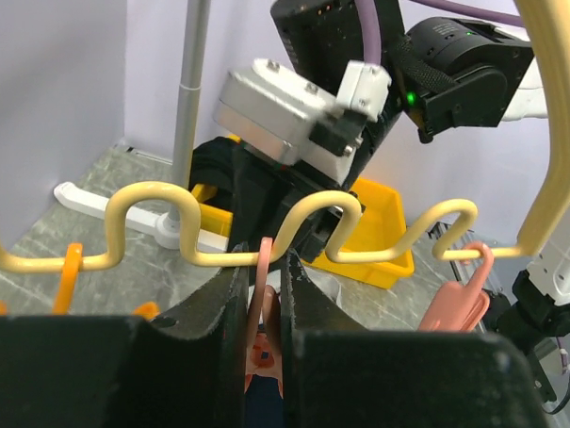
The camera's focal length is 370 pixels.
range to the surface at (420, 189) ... 79.1 cm.
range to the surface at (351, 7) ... 19.9 cm.
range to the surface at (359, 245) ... 69.7 cm.
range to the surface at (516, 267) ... 78.8 cm.
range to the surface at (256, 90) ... 14.1 cm.
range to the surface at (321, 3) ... 19.4 cm.
